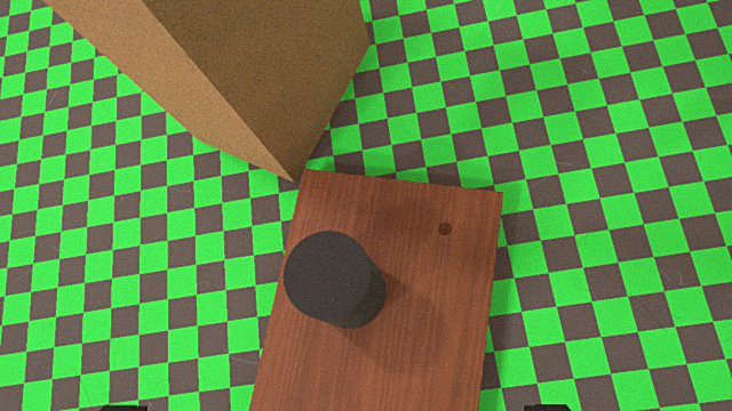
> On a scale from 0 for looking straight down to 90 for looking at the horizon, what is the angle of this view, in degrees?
20
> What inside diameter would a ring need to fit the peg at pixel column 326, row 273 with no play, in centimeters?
4
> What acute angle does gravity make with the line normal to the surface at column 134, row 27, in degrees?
90
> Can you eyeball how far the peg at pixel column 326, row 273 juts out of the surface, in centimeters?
5
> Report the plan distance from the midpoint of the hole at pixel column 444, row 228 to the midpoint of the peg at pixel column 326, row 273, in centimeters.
6
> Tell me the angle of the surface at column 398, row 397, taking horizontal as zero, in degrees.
0
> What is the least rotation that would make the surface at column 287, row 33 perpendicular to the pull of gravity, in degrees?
90
